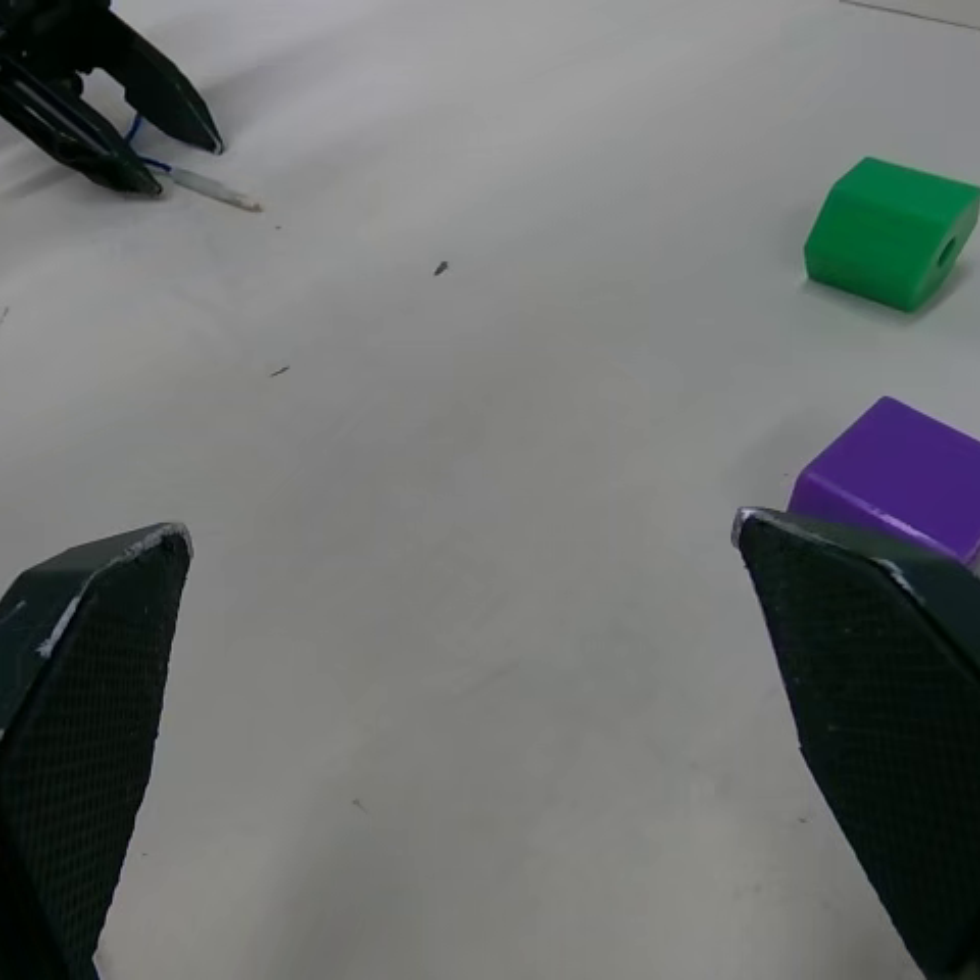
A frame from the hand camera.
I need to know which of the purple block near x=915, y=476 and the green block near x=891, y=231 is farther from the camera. The farther one is the green block.
